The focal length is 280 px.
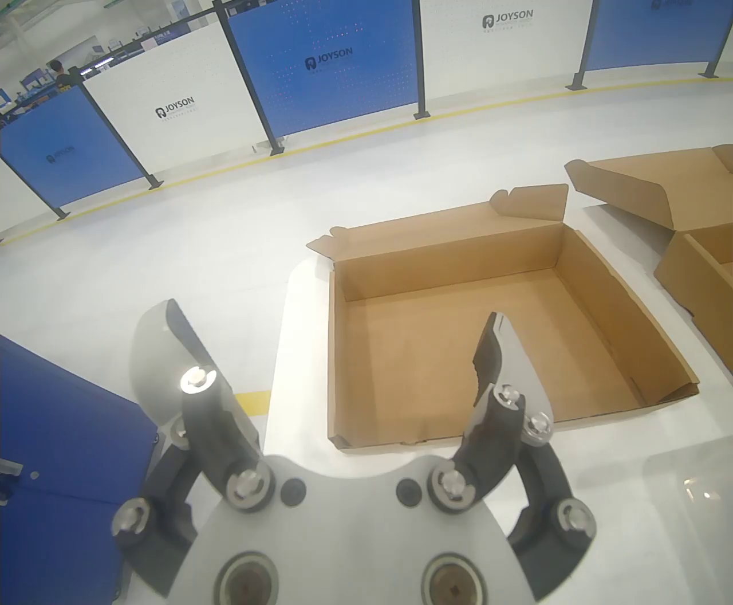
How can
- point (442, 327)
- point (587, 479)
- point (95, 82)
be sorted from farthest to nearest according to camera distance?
1. point (95, 82)
2. point (442, 327)
3. point (587, 479)

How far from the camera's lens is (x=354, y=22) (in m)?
2.05

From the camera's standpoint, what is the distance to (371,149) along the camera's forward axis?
243.4cm

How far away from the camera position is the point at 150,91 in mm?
2379

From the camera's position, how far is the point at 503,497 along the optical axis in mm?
238

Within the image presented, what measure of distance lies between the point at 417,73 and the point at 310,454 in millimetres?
3075

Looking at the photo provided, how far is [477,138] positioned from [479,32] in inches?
36.11

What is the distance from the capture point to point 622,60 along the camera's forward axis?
217.5 centimetres

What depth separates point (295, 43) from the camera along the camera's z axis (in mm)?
2148

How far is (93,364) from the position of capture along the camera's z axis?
150.6 centimetres

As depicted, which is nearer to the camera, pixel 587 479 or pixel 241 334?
pixel 587 479

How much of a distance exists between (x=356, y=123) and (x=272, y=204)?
4.448 feet

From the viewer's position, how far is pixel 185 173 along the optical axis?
308.0 centimetres

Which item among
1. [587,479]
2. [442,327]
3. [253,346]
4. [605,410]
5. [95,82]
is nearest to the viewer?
[587,479]

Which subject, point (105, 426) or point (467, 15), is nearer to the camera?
point (105, 426)

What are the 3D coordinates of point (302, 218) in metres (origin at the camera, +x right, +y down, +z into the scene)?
(-0.373, -0.602, 1.989)

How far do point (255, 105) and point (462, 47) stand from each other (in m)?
1.92

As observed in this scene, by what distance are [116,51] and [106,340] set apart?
2.56 metres

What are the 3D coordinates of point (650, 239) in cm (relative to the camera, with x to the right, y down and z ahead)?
(44.6, -9.2, 38.0)

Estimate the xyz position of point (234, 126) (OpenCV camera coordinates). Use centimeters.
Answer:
(-121.3, -176.9, 270.6)

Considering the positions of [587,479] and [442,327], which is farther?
[442,327]

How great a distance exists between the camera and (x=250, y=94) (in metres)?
2.46

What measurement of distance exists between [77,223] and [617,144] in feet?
17.07
